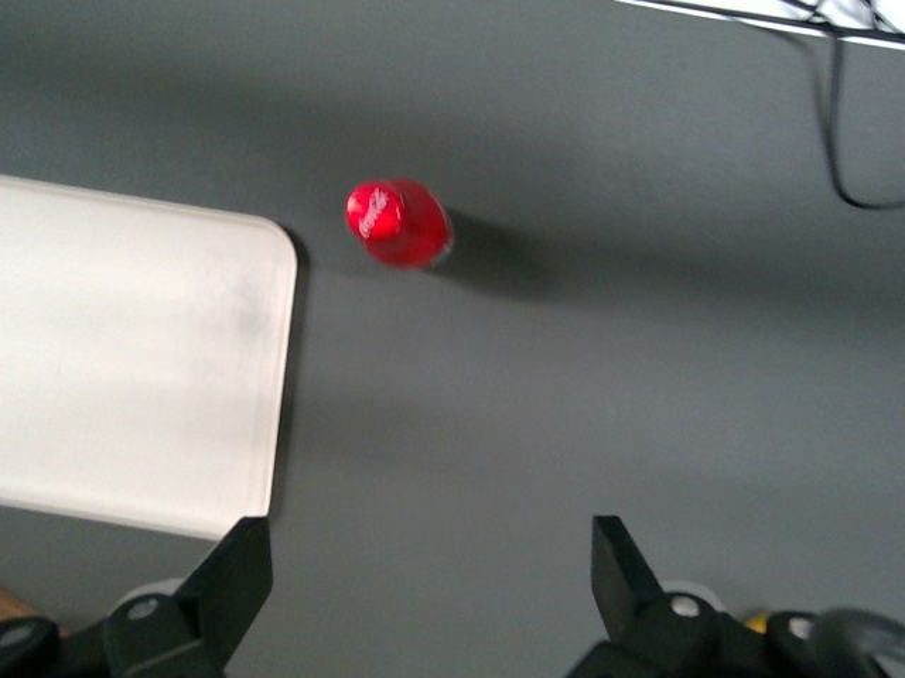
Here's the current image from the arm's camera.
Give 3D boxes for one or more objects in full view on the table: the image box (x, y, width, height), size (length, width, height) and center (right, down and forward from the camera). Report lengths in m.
red coca-cola bottle: [346, 179, 108, 89]; [0.042, 0.039, 0.165]; [-0.022, -0.062, 0.326] m

